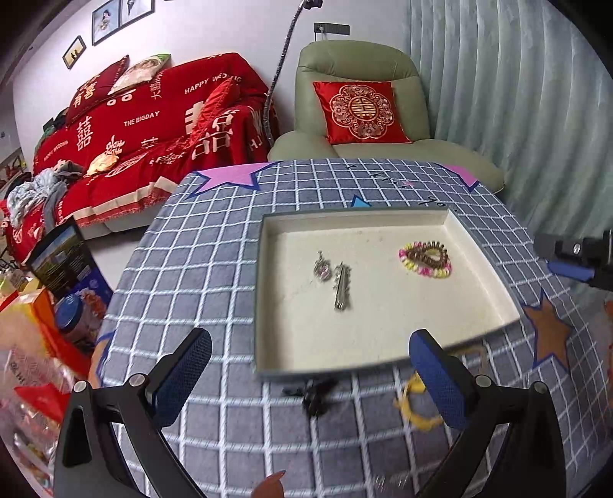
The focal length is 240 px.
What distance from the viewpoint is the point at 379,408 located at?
16.9 cm

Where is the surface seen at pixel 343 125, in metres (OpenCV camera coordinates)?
(0.153, -0.617, 0.934)

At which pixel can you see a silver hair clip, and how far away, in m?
(342, 285), 0.250 m

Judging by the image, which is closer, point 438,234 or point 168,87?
point 438,234

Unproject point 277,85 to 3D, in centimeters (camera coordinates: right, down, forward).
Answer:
(-21.8, -119.9, 127.0)

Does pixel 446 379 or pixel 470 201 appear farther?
pixel 470 201

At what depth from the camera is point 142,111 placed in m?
1.05

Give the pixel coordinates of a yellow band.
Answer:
(415, 406)

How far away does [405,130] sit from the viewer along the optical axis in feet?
3.39

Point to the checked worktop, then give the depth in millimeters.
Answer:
(199,268), 288 millimeters

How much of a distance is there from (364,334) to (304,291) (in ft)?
0.26

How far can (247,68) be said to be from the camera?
3.632ft

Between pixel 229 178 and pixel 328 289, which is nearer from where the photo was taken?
pixel 328 289

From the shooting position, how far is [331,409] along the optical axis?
0.17m

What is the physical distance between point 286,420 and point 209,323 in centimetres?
12.8

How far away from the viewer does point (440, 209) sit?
12.80 inches

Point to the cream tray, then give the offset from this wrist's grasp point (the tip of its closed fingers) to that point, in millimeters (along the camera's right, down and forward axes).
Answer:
(383, 337), offset (73, 39, 85)

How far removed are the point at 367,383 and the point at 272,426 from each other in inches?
3.56

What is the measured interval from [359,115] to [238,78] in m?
0.83

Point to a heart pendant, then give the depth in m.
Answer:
[322, 266], 0.276 m

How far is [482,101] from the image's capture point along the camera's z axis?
0.70m

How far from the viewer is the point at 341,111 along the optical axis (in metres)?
0.92
